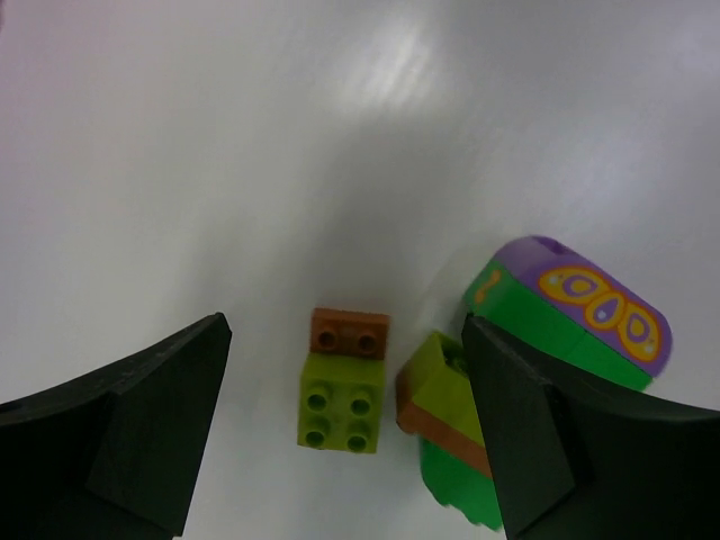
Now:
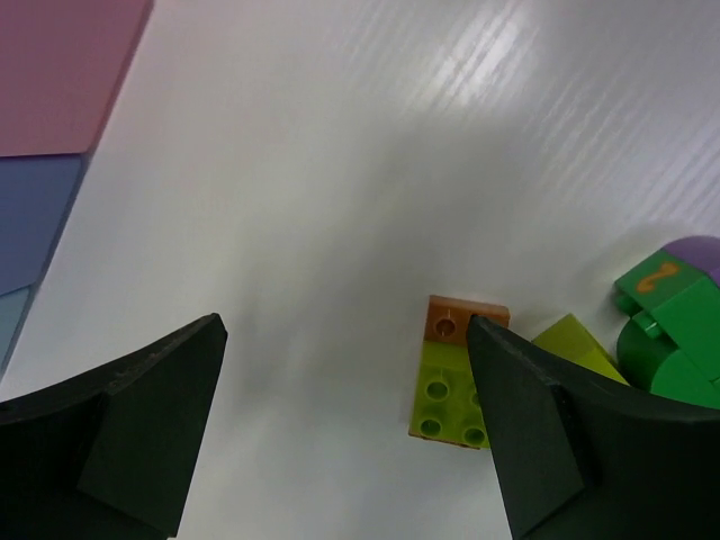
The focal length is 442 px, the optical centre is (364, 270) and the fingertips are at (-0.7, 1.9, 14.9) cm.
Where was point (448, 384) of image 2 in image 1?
[327, 395]
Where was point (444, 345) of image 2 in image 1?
[328, 357]
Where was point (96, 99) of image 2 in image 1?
out of view
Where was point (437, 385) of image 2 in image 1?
[316, 397]
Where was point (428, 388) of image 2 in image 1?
[309, 401]
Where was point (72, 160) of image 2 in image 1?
out of view
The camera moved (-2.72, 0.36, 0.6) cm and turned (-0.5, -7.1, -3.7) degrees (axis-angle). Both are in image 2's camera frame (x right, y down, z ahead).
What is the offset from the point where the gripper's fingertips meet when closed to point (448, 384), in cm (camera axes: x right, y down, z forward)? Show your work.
In image 1: (327, 395)
Lens distortion: small
With the camera's turn undone = (327, 395) rotated by (0.5, 7.1, 3.7) degrees = (374, 390)
Parallax in x = 374 − 448 = -74 px
Pixels from centre = 374 − 364 = 10 px
Depth = (focal length × move right − pixels from centre × move ahead) / parallax = (442 × (-2.72) − 10 × 0.6) / (-74) = (-1202.24 − 6) / (-74) = -1208.24 / (-74) = 16.3 cm
Right of the camera = (x − centre x) × depth / focal length = (448 − 364) × 16.3 / 442 = 3.1 cm
Down from the camera = (y − centre y) × depth / focal length = (384 − 270) × 16.3 / 442 = 4.2 cm
From the fingertips = (right, down, depth) − fingertips = (3.1, 4.2, 16.3) − (-0.7, 1.9, 14.9) = (3.8, 2.3, 1.4) cm
Between the fingers? no
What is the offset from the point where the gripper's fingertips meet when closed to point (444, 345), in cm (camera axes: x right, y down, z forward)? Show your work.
In image 1: (328, 357)
Lens distortion: small
With the camera's turn undone = (328, 357) rotated by (0.5, 7.1, 3.7) degrees = (377, 352)
Parallax in x = 377 − 444 = -67 px
Pixels from centre = 377 − 364 = 13 px
Depth = (focal length × move right − pixels from centre × move ahead) / parallax = (442 × (-2.72) − 13 × 0.6) / (-67) = (-1202.24 − 7.8) / (-67) = -1210.04 / (-67) = 18.1 cm
Right of the camera = (x − centre x) × depth / focal length = (444 − 364) × 18.1 / 442 = 3.3 cm
Down from the camera = (y − centre y) × depth / focal length = (345 − 270) × 18.1 / 442 = 3.1 cm
From the fingertips = (right, down, depth) − fingertips = (3.3, 3.1, 18.1) − (-0.7, 1.9, 14.9) = (4.0, 1.2, 3.2) cm
Between the fingers? no
